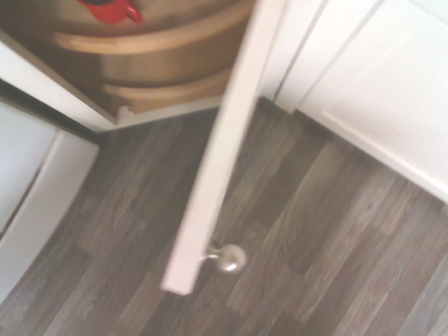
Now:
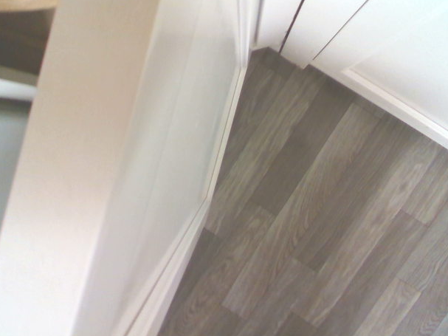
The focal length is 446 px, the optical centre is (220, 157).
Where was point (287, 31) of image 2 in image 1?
[280, 82]
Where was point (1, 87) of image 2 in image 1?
[79, 112]
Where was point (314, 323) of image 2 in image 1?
[302, 319]
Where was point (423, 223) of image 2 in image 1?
[386, 235]
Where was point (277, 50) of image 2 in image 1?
[271, 99]
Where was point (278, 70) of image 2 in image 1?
[271, 114]
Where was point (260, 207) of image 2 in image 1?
[257, 222]
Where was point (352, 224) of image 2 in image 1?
[331, 236]
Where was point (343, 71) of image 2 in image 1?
[322, 112]
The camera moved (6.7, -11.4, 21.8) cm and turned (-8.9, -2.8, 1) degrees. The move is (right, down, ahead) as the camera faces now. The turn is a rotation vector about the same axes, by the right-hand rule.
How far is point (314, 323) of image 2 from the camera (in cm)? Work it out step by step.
In image 1: (302, 319)
Lens distortion: small
With the camera's turn undone = (302, 319) rotated by (8.9, 2.8, -1) degrees = (323, 244)
Parallax in y = 244 − 323 = -79 px
Pixels from centre = 244 − 157 = 87 px
Depth = (focal length × move down − pixels from centre × move ahead) / parallax = (446 × (-11.4) − 87 × 21.8) / (-79) = (-5084.4 − 1896.6) / (-79) = -6981 / (-79) = 88.4 cm
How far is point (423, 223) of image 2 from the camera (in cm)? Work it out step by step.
In image 1: (386, 235)
Lens distortion: small
With the camera's turn undone = (386, 235) rotated by (8.9, 2.8, -1) degrees = (409, 163)
Parallax in y = 163 − 223 = -60 px
Pixels from centre = 163 − 157 = 6 px
Depth = (focal length × move down − pixels from centre × move ahead) / parallax = (446 × (-11.4) − 6 × 21.8) / (-60) = (-5084.4 − 130.8) / (-60) = -5215.2 / (-60) = 86.9 cm
